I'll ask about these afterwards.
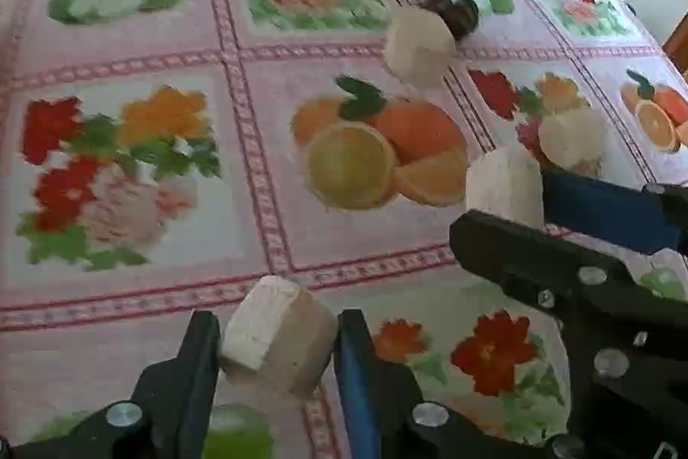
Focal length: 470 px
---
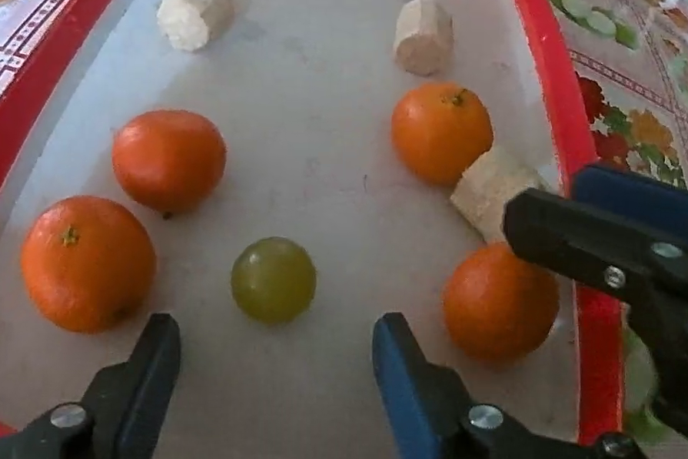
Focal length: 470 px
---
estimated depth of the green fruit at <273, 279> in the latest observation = 0.12 m
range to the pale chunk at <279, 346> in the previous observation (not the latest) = 0.10 m
